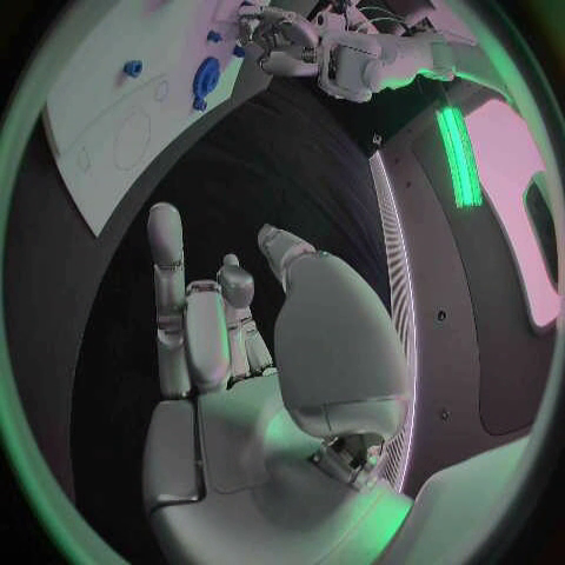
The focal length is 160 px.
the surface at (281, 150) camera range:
1.04 meters
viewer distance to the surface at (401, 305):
1.27 meters
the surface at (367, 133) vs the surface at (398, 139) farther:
the surface at (367, 133)
